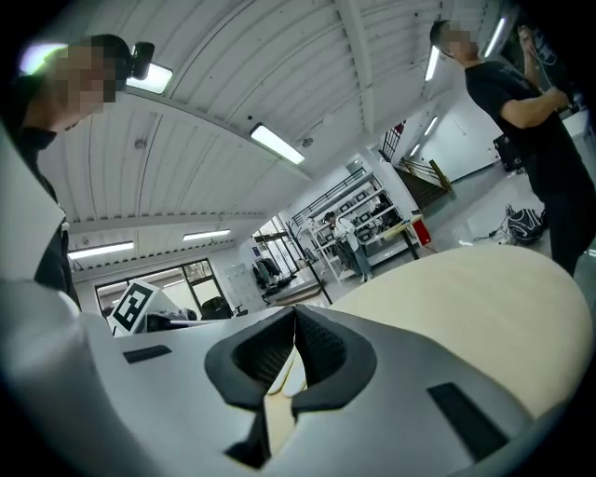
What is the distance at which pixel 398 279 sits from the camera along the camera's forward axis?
0.59 meters

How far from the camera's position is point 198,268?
411.8 centimetres

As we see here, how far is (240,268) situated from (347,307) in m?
4.66

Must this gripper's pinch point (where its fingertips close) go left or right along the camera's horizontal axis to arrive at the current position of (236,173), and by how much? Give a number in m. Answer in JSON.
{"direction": "left", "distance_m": 1.070}

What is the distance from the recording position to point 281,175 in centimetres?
320.9

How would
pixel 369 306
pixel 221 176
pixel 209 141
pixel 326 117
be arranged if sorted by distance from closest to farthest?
pixel 369 306, pixel 209 141, pixel 326 117, pixel 221 176

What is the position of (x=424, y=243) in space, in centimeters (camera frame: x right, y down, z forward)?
(264.3, 18.7, 227.1)

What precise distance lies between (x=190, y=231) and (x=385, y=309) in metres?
4.09

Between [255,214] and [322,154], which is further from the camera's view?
[255,214]

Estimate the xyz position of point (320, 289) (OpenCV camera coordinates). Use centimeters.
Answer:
(69.1, 145.1, 354.5)

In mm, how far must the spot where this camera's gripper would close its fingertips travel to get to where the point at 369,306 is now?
628

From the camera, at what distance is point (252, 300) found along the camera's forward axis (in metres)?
4.39

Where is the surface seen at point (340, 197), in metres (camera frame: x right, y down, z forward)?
(1.128, -0.903, 3.319)

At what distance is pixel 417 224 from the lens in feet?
7.60

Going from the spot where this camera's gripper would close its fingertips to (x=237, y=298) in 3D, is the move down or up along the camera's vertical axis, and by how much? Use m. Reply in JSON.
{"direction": "down", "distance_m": 1.960}

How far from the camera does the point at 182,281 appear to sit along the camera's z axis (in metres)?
3.60

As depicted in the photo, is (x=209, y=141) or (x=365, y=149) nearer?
(x=209, y=141)

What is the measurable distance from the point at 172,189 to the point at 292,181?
9.248 feet

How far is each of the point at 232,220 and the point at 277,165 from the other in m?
1.84

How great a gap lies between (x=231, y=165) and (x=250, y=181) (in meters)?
0.71

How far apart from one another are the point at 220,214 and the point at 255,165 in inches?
63.05

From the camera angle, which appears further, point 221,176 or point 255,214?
point 255,214

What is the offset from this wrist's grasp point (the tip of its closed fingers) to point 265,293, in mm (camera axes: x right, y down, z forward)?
(-1109, 2254, 5049)

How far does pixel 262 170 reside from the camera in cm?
269.7

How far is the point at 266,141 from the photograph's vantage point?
161.8cm

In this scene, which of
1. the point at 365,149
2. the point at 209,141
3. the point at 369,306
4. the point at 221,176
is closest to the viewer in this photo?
the point at 369,306

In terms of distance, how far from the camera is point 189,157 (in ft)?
5.00
